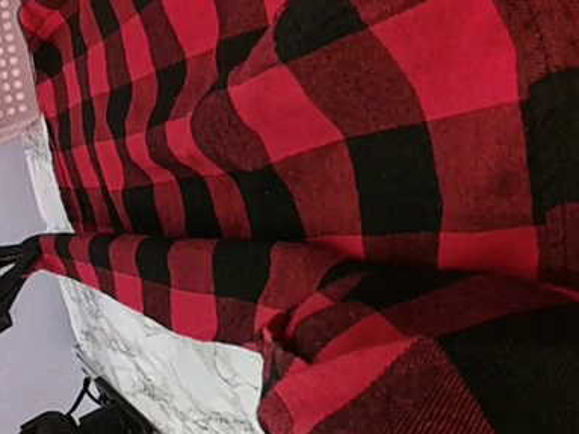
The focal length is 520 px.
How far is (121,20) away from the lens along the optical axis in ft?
1.071

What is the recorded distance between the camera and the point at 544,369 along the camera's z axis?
3.61 inches

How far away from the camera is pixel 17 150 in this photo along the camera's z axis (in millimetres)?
764

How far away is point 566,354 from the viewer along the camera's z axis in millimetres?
93

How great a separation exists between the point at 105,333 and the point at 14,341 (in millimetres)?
309

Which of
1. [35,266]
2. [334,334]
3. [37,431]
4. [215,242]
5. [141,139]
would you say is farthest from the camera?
[37,431]

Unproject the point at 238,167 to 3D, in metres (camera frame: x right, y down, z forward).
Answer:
(-0.024, -0.023, 0.239)

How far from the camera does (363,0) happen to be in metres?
0.146

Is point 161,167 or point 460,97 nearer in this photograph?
point 460,97

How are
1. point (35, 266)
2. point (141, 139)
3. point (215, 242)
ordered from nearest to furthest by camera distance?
1. point (215, 242)
2. point (141, 139)
3. point (35, 266)

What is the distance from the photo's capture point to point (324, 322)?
14.9cm

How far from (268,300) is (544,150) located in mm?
136

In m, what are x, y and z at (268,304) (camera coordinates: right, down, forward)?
(-0.009, 0.039, 0.228)

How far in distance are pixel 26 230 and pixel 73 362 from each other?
25.6cm

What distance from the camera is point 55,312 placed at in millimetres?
832

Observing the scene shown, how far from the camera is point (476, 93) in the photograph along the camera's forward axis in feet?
0.485

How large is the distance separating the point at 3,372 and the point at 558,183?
905mm

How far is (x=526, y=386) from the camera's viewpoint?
0.295 ft

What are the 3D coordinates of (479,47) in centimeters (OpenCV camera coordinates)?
(5.4, -5.0, 13.9)

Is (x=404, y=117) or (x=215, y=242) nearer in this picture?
(x=404, y=117)

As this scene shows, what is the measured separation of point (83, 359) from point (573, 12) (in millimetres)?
865

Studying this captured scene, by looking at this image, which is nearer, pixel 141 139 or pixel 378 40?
pixel 378 40

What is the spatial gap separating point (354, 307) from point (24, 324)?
0.822 meters
